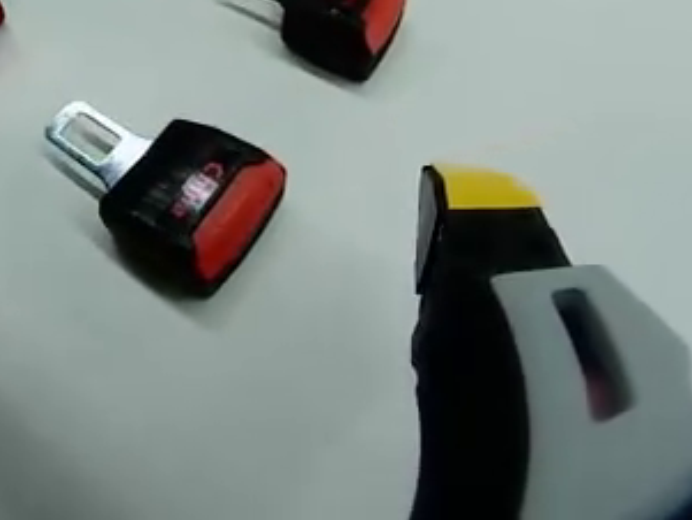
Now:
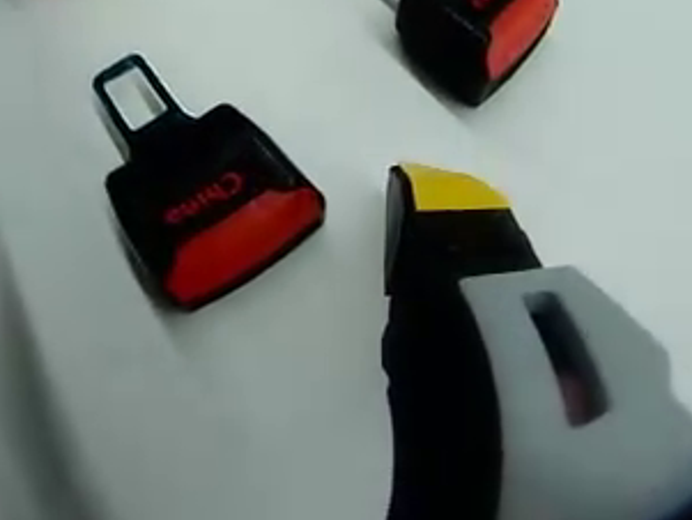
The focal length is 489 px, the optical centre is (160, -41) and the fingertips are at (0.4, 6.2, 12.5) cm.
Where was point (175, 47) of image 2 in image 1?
[104, 90]
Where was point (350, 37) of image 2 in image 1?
[245, 54]
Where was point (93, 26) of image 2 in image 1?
[18, 90]
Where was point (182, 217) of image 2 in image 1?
[185, 208]
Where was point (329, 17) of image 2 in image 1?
[223, 43]
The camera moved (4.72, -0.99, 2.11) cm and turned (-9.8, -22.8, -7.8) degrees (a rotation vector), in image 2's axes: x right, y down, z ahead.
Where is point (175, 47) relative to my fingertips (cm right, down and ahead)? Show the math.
Match in image 1: (104, 90)
Lens distortion: small
With the camera's turn undone = (104, 90) rotated by (9.8, 22.8, 7.8) degrees = (289, 10)
Disparity in x = 289 - 175 = 114 px
Pixels from centre = 289 - 160 = 129 px
Depth = (focal length * move right - pixels from centre * move ahead) / disparity = (489 * 4.72 - 129 * 2.11) / 114 = (2308.08 - 272.19) / 114 = 2035.89 / 114 = 17.9 cm
Right of the camera = (x - centre x) * depth / focal length = (175 - 160) * 17.9 / 489 = 0.5 cm
Down from the camera = (y - centre y) * depth / focal length = (47 - (-41)) * 17.9 / 489 = 3.2 cm
From the fingertips = (right, down, depth) - fingertips = (0.5, 3.2, 17.9) - (0.4, 6.2, 12.5) = (0.1, -3.0, 5.4) cm
If I closed now, would that point be between the fingertips? no
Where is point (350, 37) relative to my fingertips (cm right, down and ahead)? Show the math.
Match in image 1: (245, 54)
Lens distortion: too large to triangulate
Depth by eye: about 16.9 cm
Right of the camera: about 7.0 cm
Down from the camera: about 2.9 cm
From the fingertips = (right, down, depth) - fingertips = (7.0, 2.9, 16.9) - (0.4, 6.2, 12.5) = (6.6, -3.3, 4.4) cm
If I closed now, would that point be between the fingertips? no
